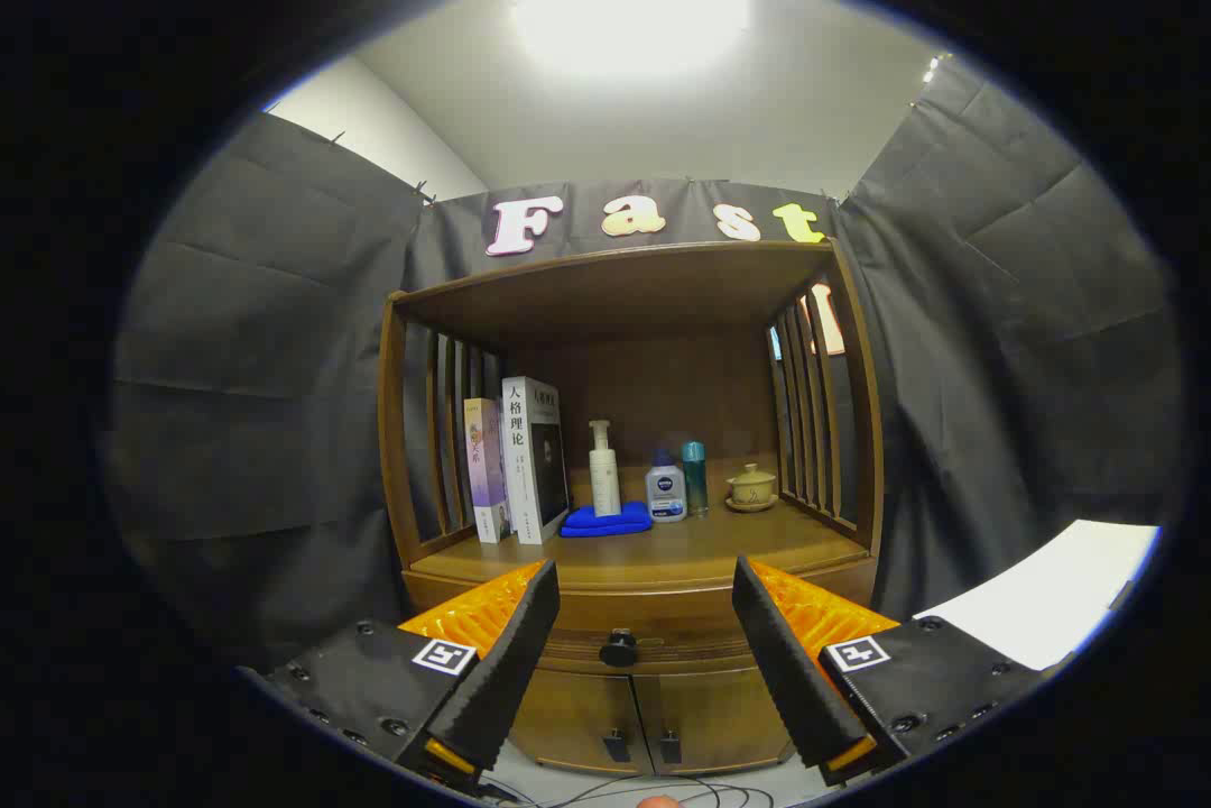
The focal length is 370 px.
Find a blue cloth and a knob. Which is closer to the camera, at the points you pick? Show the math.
Blue cloth: pixel (584, 523), depth: about 51.6 cm
Knob: pixel (620, 652), depth: about 28.3 cm
Depths: 28.3 < 51.6
Closer: knob
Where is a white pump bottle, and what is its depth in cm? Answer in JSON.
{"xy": [600, 458], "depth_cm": 59.6}
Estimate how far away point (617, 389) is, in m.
0.715
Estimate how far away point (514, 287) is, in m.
0.413
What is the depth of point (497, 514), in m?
0.492
